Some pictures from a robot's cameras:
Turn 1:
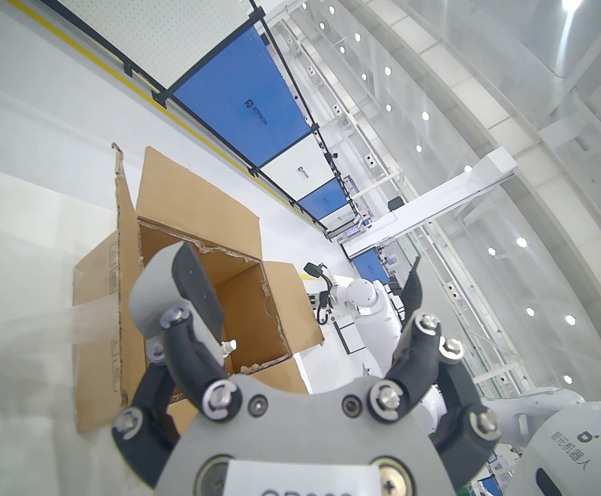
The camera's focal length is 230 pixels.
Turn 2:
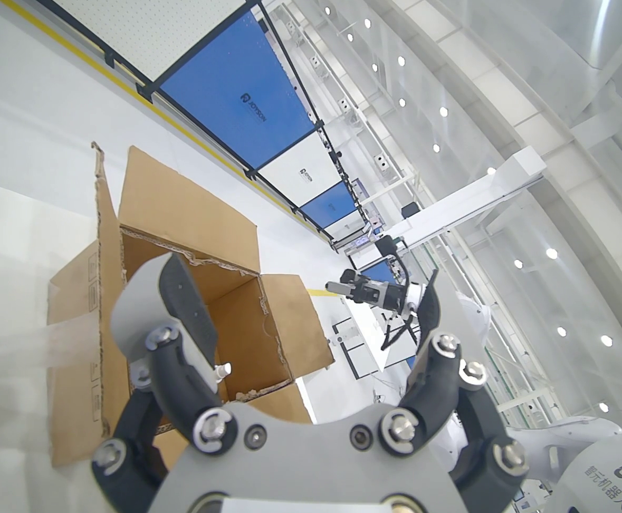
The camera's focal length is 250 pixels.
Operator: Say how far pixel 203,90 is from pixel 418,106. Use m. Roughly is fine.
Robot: 5.4
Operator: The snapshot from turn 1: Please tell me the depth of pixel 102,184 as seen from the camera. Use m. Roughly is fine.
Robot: 1.1
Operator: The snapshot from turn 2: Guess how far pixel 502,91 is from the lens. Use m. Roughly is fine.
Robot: 4.3
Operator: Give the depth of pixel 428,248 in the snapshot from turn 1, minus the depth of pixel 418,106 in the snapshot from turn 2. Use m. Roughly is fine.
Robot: 1.2
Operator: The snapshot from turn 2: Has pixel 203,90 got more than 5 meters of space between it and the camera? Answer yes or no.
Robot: No
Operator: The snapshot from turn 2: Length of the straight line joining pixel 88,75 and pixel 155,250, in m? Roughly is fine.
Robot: 1.9
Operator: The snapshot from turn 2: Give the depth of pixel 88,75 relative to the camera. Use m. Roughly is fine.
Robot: 1.4
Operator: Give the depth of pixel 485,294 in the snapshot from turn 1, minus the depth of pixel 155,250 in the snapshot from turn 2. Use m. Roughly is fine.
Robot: 5.6
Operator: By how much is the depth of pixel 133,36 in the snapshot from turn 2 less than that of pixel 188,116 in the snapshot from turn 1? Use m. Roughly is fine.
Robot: 0.6
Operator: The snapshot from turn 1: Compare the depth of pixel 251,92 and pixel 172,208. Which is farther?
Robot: pixel 251,92
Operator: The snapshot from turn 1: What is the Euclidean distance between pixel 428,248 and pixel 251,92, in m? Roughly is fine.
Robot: 6.6
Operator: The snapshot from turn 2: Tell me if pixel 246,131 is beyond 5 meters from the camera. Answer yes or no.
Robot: No
